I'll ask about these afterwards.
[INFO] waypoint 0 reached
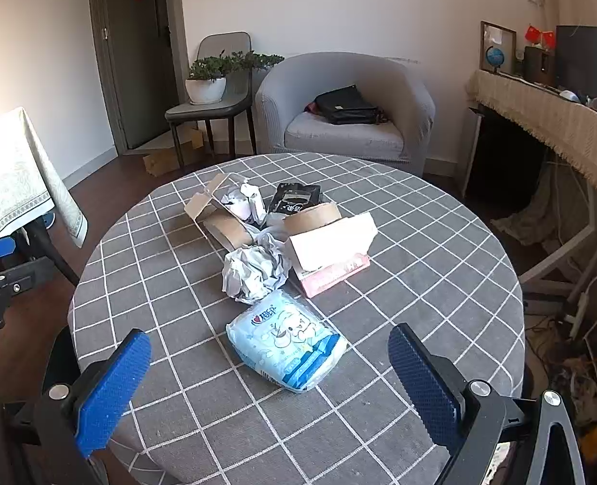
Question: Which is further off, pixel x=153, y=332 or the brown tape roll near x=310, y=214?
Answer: the brown tape roll near x=310, y=214

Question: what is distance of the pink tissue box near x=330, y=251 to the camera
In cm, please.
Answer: roughly 23.1 cm

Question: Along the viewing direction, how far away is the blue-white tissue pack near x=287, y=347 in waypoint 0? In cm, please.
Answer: roughly 18.5 cm

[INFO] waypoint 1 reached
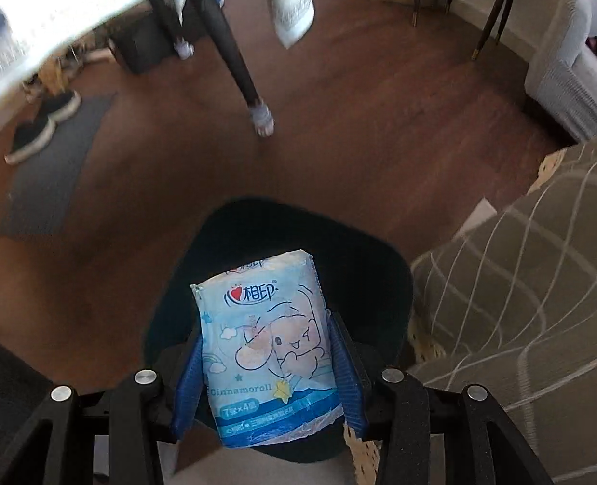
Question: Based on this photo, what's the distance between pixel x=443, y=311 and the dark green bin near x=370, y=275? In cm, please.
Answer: roughly 10.9 cm

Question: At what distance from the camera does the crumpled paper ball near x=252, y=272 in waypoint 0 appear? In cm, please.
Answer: roughly 22.9 cm

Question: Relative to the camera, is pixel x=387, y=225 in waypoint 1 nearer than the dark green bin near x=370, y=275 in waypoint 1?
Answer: no

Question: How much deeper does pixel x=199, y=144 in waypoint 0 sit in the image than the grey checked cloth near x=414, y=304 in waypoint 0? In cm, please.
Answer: roughly 155.5 cm

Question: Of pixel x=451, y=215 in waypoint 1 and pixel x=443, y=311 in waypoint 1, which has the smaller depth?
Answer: pixel x=443, y=311 in waypoint 1

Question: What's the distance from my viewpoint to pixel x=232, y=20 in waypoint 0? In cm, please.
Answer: roughly 135.3 cm

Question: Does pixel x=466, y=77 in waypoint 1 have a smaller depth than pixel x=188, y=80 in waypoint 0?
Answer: yes

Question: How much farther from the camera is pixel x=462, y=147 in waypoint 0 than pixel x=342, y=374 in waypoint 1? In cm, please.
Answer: 135.6 cm

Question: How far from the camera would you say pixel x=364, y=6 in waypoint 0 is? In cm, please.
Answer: roughly 118.4 cm

